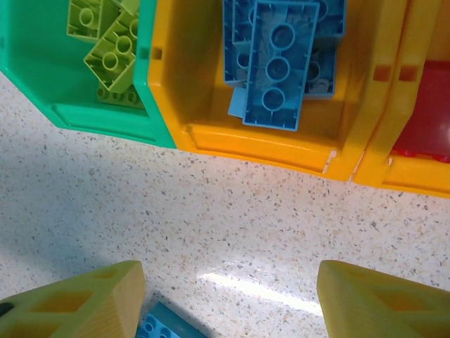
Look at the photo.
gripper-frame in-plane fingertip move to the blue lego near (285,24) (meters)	0.028 to the right / 0.078 up
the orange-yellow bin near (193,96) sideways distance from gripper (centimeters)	2.4 to the left
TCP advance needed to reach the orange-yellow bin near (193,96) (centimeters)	12.2
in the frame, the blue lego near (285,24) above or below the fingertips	above
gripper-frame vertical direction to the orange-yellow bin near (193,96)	up
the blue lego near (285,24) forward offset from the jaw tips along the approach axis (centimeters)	8.7
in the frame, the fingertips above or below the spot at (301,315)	above
